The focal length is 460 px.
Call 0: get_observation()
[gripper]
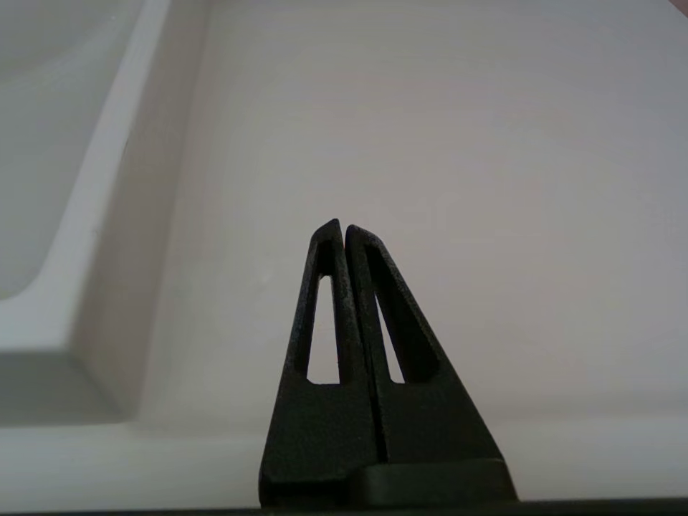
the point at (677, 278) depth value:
24.3cm.
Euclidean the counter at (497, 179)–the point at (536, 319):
9.4cm.
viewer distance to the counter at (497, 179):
28.1cm.
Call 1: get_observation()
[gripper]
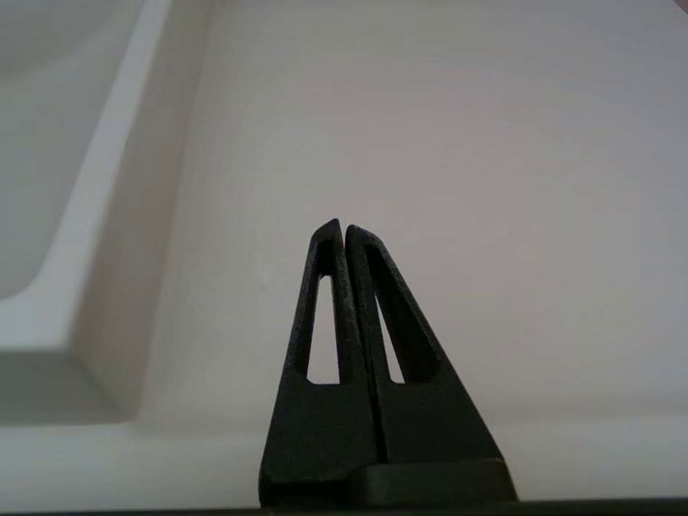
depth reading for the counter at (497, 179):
28.0cm.
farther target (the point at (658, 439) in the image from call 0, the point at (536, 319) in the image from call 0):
The point at (536, 319) in the image from call 0.
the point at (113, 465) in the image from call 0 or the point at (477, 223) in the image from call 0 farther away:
The point at (477, 223) in the image from call 0.
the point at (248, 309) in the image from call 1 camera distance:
22.3cm.
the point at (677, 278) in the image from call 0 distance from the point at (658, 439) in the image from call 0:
9.1cm.
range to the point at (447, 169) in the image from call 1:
28.4cm.
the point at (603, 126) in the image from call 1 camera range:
31.0cm.
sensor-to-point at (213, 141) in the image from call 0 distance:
29.6cm.
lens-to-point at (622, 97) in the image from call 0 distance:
33.1cm.
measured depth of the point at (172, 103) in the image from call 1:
25.5cm.
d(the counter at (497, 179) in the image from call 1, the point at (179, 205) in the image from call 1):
18.8cm.
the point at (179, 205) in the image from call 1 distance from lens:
26.1cm.
